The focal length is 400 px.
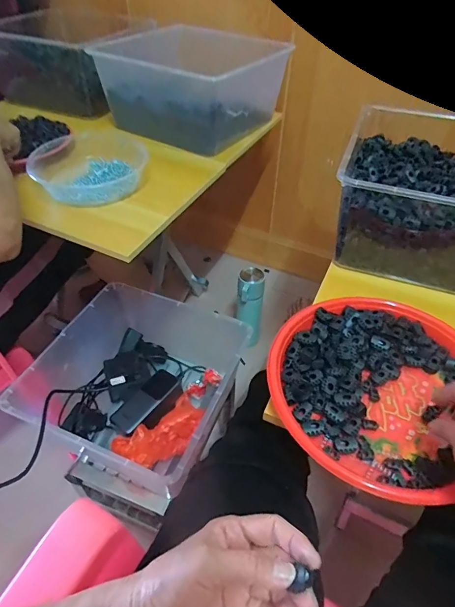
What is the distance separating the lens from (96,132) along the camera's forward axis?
31.74 inches

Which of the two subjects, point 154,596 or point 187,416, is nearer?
point 154,596

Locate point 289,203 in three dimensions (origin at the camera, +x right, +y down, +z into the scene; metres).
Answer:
(0.186, -0.300, 1.195)

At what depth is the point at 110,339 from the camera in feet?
2.523

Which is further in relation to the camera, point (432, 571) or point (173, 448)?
point (173, 448)

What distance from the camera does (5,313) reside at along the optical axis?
2.106 feet

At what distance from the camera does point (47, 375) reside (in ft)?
2.188

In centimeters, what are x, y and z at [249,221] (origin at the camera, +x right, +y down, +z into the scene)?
(7.2, -26.8, 129.9)

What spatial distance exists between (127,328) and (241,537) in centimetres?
55.4

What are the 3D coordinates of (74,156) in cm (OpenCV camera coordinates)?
(-28.0, -27.0, 72.6)

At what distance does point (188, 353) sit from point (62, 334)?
0.879ft

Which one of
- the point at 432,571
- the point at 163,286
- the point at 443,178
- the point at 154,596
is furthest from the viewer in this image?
the point at 163,286

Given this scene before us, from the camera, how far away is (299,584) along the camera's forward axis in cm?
25.9

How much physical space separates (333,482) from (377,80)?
91.4 centimetres

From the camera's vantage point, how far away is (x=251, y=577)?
10.03 inches

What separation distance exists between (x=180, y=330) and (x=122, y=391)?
0.586ft

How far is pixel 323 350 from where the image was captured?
439 millimetres

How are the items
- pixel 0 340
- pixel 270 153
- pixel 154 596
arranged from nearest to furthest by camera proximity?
pixel 154 596 → pixel 0 340 → pixel 270 153

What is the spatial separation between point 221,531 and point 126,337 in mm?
547

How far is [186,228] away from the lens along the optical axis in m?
1.313

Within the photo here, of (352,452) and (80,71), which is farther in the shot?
(80,71)

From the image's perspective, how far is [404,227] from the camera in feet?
1.644

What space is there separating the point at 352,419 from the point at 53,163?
0.629 meters
